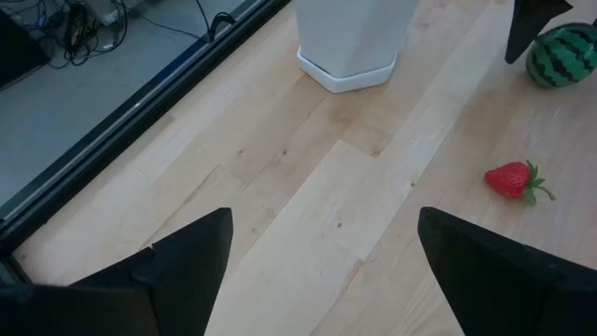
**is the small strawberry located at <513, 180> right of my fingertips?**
yes

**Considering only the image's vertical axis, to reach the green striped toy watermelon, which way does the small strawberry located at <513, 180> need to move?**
up

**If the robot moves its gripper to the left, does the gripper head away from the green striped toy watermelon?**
yes

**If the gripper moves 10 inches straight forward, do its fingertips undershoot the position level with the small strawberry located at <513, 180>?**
no

